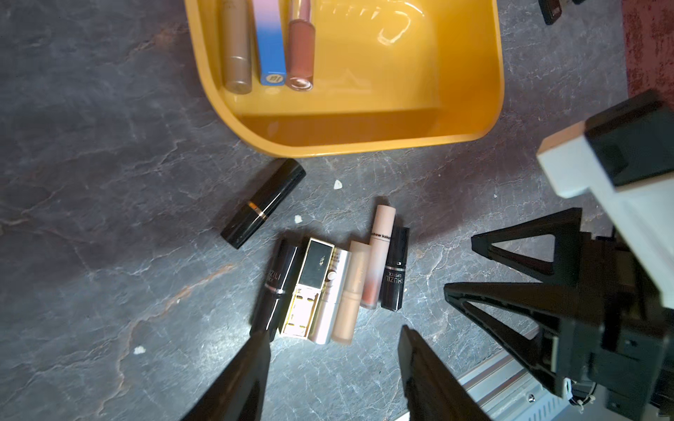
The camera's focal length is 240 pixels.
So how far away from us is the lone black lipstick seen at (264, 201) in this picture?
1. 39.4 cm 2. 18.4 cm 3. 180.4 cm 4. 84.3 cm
2
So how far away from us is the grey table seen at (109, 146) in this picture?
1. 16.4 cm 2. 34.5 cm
1
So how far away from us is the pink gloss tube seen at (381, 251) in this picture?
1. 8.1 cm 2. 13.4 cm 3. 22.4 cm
3
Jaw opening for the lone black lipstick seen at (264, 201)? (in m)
0.019 m.
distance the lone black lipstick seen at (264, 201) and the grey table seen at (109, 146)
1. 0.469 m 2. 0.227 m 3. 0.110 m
3
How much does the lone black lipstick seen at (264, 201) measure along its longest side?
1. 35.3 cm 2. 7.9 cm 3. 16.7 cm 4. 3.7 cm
2
